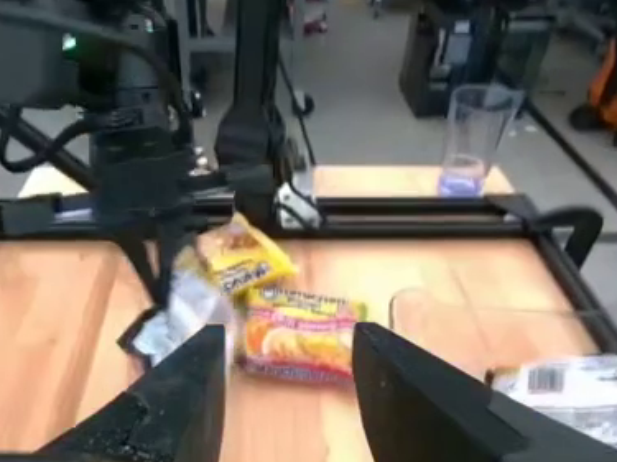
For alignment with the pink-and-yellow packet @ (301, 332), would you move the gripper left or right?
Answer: Right, that's it.
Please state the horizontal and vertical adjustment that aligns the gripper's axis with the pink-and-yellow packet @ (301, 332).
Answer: Shift 5.6 cm right and 20.8 cm down.
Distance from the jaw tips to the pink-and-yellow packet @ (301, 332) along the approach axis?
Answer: I'd say 37.9 cm.
